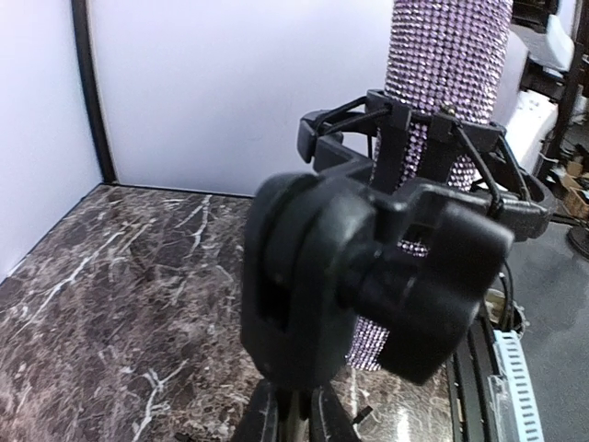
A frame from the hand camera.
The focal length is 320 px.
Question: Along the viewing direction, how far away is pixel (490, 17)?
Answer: 73 millimetres

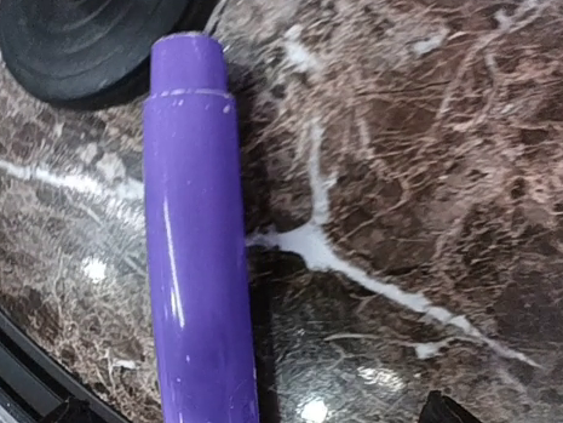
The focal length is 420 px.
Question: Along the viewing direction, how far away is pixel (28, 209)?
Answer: 165 millimetres

